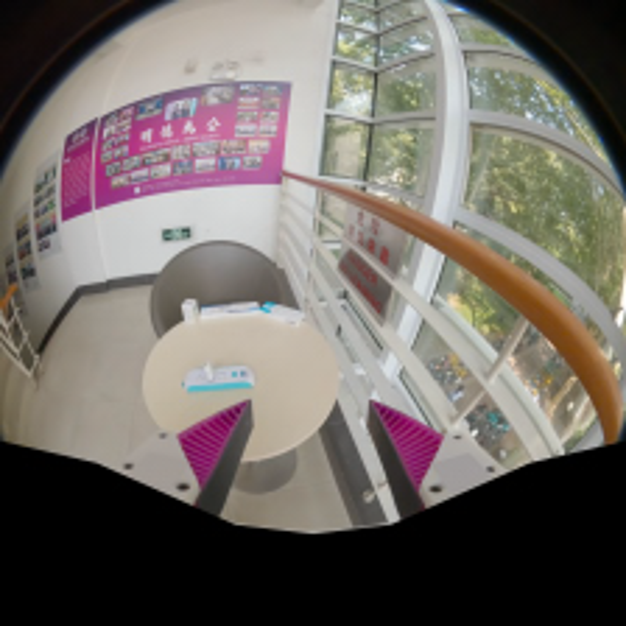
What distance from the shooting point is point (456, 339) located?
463mm

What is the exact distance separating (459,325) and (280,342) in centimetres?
144.8

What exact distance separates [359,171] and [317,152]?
598mm

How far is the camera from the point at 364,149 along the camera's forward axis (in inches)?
90.95

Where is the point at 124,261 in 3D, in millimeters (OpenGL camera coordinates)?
(-2212, 594, -2168)

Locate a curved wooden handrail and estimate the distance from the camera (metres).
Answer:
(476, 252), 0.343 metres

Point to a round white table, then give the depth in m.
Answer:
(258, 359), 0.708 m

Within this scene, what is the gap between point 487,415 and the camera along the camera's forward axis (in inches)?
44.69

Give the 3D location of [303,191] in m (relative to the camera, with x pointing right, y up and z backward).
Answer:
(-0.106, 1.271, -2.360)

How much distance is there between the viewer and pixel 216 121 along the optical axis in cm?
165.4

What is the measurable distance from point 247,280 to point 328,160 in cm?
182.0

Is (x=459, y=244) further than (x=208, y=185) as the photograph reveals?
No

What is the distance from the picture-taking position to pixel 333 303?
1.162 meters

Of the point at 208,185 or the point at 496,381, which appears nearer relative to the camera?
the point at 496,381

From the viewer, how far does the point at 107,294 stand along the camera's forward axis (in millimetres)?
2159

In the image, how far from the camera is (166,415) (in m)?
0.493

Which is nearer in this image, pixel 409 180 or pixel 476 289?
pixel 476 289

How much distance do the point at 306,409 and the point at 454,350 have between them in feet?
1.237

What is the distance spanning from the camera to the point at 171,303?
3.975 ft
